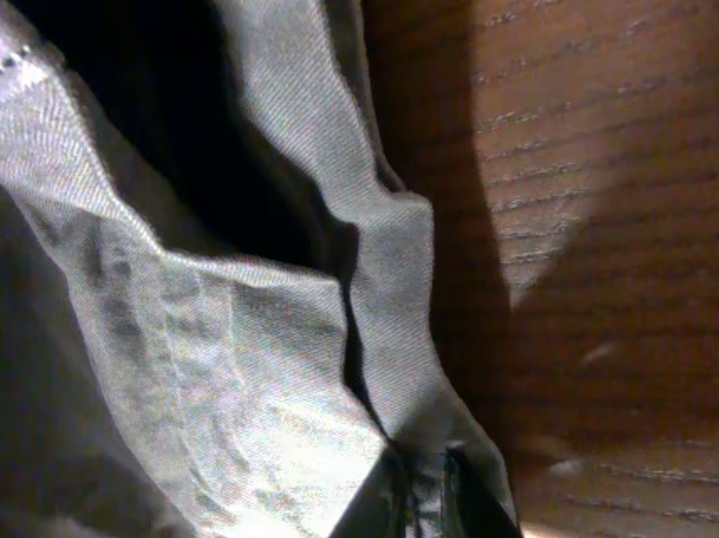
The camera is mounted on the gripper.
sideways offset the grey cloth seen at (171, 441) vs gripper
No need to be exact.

left by 6 cm

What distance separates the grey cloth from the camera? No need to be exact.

14 cm

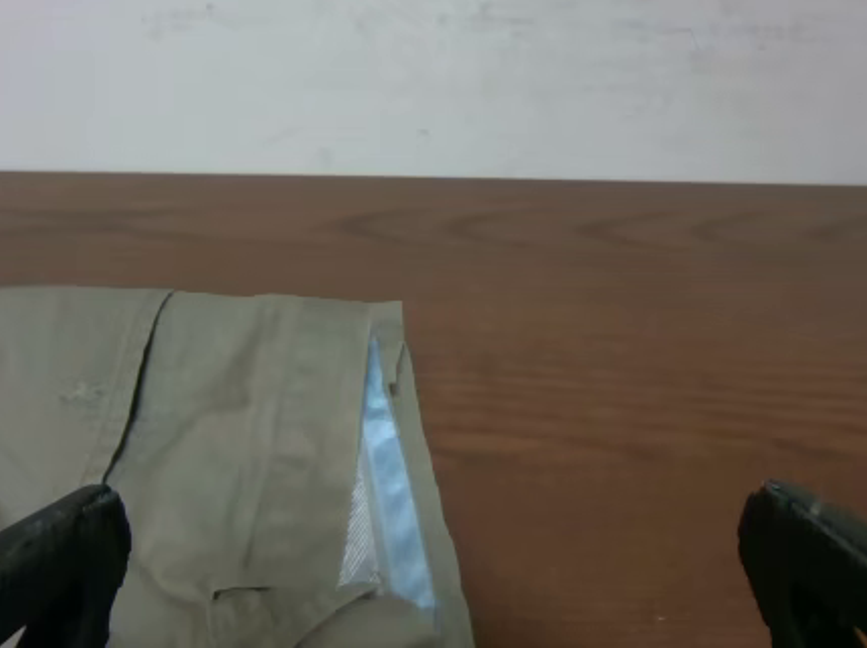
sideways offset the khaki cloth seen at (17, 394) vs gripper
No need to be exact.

left by 19 cm

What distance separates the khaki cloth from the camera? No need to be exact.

30 cm

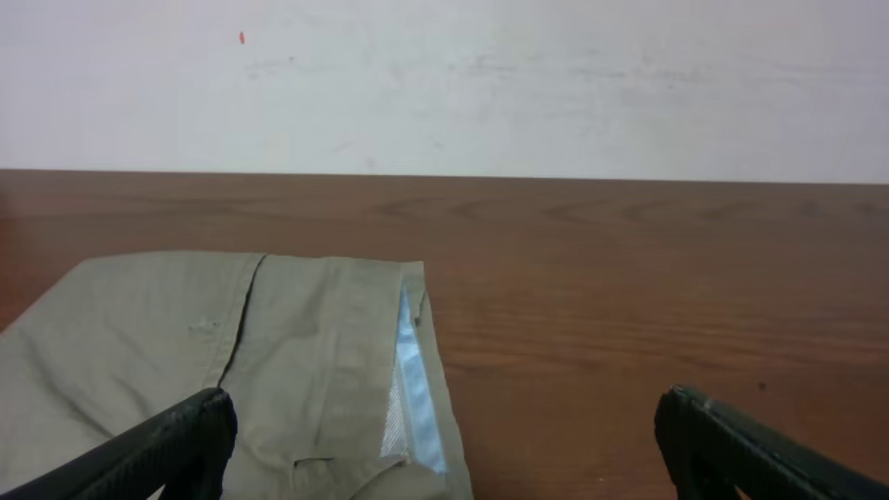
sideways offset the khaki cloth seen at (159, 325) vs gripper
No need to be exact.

left by 19 cm

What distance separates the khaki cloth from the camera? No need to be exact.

30 cm

